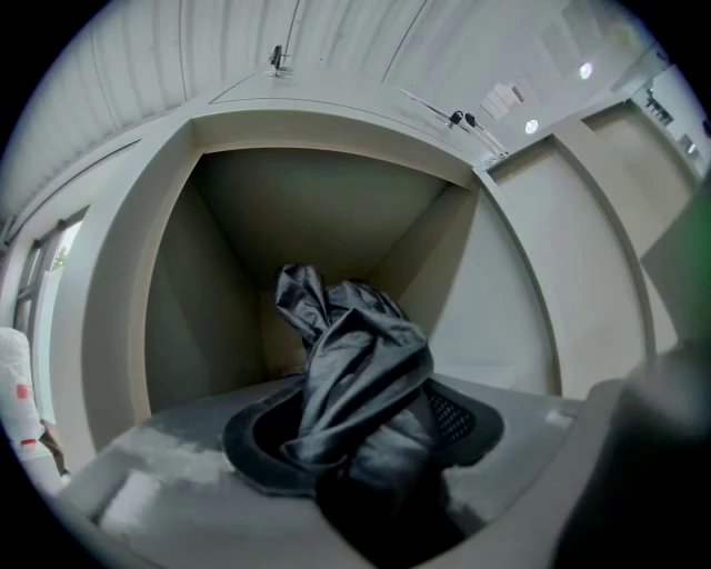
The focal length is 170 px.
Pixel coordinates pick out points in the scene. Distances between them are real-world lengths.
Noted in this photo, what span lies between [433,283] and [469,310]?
7.0 centimetres

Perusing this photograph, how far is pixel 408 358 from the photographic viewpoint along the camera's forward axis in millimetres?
86

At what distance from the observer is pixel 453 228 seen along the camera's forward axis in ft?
0.648

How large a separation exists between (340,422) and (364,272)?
0.367 metres

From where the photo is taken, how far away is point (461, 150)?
0.126 meters

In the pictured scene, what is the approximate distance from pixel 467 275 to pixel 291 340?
1.190 ft

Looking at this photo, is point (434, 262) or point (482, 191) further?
point (434, 262)

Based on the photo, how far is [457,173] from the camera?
0.454 ft

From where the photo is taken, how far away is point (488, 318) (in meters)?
0.163

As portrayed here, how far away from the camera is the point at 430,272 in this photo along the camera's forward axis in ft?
0.817

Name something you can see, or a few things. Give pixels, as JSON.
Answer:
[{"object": "folded black umbrella", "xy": [361, 383]}]

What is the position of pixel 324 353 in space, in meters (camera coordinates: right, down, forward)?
(-0.018, 0.037, 0.087)

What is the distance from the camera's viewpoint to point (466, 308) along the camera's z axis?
193 millimetres

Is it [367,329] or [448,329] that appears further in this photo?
[448,329]

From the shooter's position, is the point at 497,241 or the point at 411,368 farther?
the point at 497,241

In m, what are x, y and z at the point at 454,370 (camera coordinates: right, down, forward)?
(0.136, 0.119, 0.202)

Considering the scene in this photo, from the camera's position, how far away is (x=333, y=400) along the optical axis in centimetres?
7.1

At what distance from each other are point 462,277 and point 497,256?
0.176 feet
